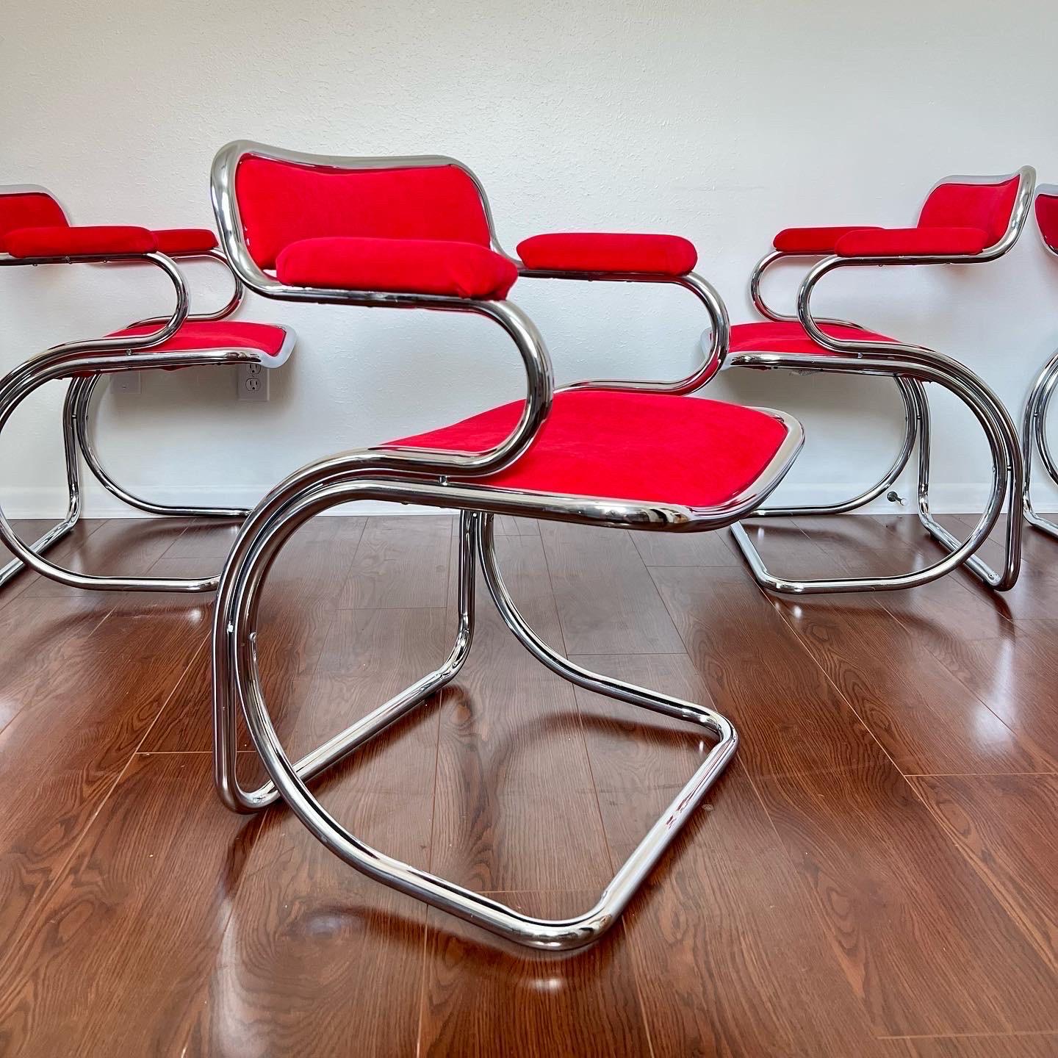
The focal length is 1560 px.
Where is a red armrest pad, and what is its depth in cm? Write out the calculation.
Location: (398, 268)
Edge pixels: (275, 261), (516, 274)
Size in the image = √((516 - 275)² + (274 - 261)²) = 241 px
Physical size ≈ 25.2 cm
Distance from the camera = focal length × physical size / size in the image = 1560 × 25.2 / 241 = 163.1 cm
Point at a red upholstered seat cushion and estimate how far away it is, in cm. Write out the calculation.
Location: (625, 447)
Edge pixels: (391, 444), (774, 450)
Size in the image = √((774 - 391)² + (450 - 444)²) = 383 px
Physical size ≈ 45.2 cm
Distance from the camera = focal length × physical size / size in the image = 1560 × 45.2 / 383 = 184.1 cm
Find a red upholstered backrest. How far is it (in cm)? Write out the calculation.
Location: (353, 203)
Edge pixels: (239, 203), (483, 206)
Size in the image = √((483 - 239)² + (206 - 203)²) = 244 px
Physical size ≈ 32.8 cm
Distance from the camera = focal length × physical size / size in the image = 1560 × 32.8 / 244 = 209.7 cm
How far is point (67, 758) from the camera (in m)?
2.159
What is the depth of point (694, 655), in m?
2.546
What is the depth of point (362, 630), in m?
2.666
